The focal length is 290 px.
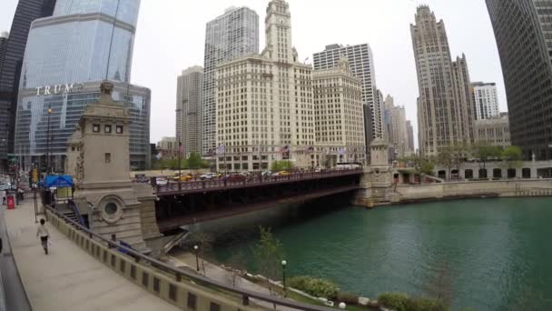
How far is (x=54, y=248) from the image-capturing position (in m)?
16.6

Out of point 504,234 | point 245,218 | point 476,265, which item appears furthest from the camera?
point 245,218

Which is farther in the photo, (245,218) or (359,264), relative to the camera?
(245,218)

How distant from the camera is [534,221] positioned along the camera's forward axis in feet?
156

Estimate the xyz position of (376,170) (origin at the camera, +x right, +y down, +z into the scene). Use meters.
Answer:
(27.40, 4.09, 78.50)

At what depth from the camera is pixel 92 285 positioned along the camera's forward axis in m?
11.1

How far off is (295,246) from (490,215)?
40431 millimetres

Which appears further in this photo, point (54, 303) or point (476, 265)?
point (476, 265)

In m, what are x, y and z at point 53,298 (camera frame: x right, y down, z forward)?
(-7.84, 5.03, 10.11)

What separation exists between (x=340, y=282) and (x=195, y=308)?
20233 mm

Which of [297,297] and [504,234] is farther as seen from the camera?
[504,234]

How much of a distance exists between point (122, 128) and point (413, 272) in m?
30.0

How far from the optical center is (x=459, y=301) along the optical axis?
2130 centimetres

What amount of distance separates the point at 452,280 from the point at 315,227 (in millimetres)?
27801

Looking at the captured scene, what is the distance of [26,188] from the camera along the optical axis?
6800cm

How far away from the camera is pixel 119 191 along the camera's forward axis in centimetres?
2431

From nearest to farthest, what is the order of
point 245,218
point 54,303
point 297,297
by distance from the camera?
1. point 54,303
2. point 297,297
3. point 245,218

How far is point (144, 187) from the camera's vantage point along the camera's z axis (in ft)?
89.1

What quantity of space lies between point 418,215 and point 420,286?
1508 inches

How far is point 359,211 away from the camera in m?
67.2

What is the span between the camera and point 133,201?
82.2ft

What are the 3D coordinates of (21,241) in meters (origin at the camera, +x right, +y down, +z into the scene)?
(-16.60, 5.59, 18.73)

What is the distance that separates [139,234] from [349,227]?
34.8 meters
